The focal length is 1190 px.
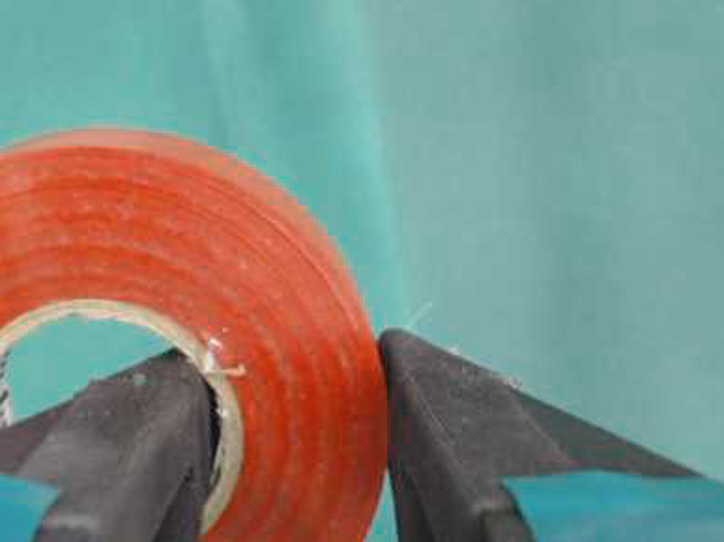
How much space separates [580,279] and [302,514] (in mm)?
194

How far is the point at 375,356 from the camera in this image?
14.5cm

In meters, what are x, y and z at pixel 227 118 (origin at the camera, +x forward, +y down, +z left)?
(0.307, -0.039, 0.035)

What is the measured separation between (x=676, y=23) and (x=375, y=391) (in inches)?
8.06

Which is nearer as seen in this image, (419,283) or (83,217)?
(83,217)

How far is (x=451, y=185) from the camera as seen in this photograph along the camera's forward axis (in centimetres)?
32.0

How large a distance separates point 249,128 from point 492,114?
0.210 feet

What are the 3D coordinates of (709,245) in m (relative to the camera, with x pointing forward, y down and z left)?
(0.331, -0.007, -0.094)

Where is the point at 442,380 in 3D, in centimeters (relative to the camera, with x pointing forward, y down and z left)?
(12.8, 1.2, -0.9)

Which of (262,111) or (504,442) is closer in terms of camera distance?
(504,442)

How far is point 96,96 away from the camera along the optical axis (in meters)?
0.302

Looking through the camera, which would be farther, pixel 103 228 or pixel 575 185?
pixel 575 185

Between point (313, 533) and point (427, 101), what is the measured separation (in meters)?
0.183

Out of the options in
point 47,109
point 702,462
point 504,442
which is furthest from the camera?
point 702,462

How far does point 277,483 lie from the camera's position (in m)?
0.148

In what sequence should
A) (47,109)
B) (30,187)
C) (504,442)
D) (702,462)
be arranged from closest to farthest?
(504,442), (30,187), (47,109), (702,462)

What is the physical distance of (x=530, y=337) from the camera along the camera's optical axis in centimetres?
33.2

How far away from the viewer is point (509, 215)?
32.3 centimetres

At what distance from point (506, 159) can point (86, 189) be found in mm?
198

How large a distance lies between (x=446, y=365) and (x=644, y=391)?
0.217 metres

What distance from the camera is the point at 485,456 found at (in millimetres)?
101

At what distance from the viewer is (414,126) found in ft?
1.034

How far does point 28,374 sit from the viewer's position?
0.315 m
